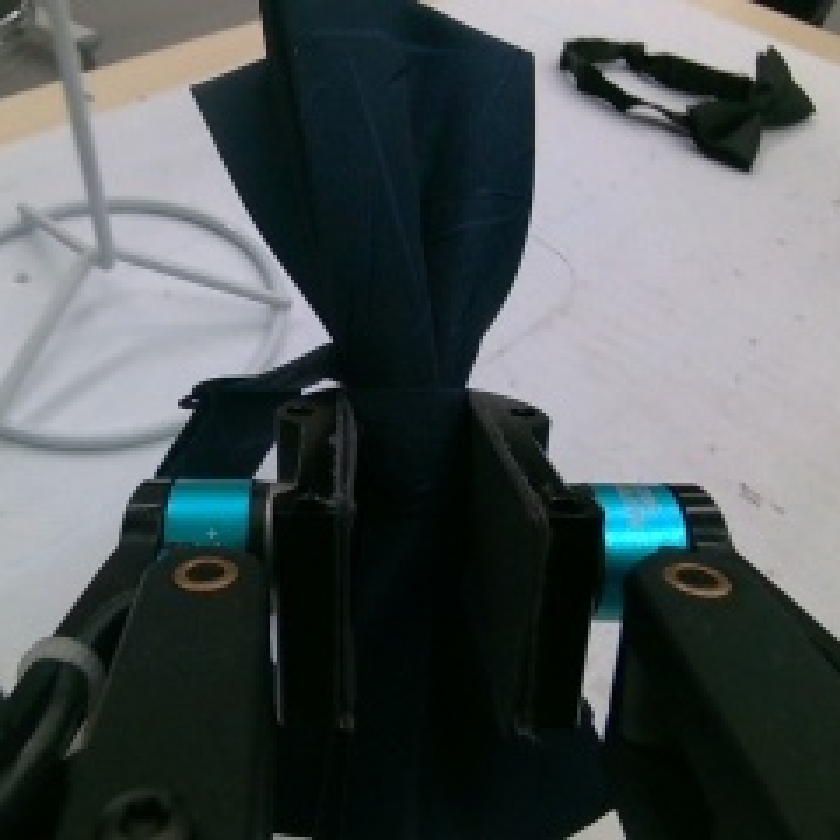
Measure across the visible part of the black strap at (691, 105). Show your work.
Actual size ≈ 12.2 cm
Endpoints: (604, 100), (810, 113)
Apparent size = sqrt((810 - 604)^2 + (113 - 100)^2) = 206 px
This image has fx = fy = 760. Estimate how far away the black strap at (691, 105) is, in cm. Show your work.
Depth = focal length * actual size / apparent size = 760 * 12.2 / 206 = 45.0 cm
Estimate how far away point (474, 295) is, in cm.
9.3
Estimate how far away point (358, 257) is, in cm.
8.5
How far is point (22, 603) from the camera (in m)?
0.217
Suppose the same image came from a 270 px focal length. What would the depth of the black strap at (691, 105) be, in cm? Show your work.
Depth = focal length * actual size / apparent size = 270 * 12.2 / 206 = 16.0 cm
